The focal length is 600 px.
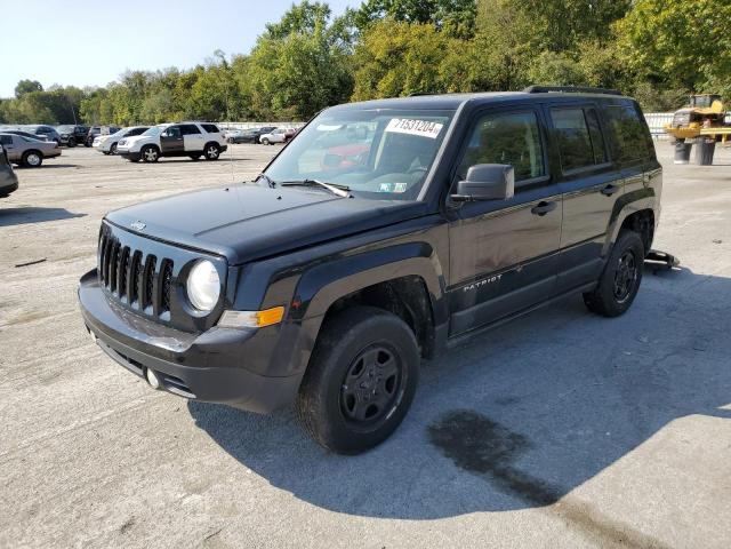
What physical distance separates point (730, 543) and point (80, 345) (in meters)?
4.52

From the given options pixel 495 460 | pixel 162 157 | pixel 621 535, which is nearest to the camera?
pixel 621 535

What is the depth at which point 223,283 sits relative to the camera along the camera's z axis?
2.69m

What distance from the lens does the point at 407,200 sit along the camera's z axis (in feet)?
11.2

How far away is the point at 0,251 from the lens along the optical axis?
28.2ft

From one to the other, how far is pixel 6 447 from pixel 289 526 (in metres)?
1.80

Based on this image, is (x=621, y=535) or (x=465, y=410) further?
(x=465, y=410)

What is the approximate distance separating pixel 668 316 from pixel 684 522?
122 inches

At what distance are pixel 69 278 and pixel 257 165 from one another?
61.5ft

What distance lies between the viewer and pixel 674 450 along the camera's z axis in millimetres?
3275

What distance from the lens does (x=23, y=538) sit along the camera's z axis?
104 inches

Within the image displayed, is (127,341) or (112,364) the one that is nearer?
(127,341)

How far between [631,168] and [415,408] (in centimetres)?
296

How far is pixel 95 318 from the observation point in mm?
3254

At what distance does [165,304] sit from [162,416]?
1.08 m

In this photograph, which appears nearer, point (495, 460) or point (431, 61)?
point (495, 460)

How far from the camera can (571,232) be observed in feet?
14.7

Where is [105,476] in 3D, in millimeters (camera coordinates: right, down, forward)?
(-1338, 1038, 3080)

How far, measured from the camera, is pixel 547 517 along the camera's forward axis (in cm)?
275

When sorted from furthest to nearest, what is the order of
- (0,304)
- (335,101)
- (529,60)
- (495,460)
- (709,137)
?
(335,101)
(529,60)
(709,137)
(0,304)
(495,460)

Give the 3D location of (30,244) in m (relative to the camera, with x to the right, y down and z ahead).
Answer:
(-5.06, -0.46, 9.02)

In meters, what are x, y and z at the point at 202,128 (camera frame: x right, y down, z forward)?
(-7.61, -6.81, 27.98)

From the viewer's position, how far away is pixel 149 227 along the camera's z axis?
10.4 ft
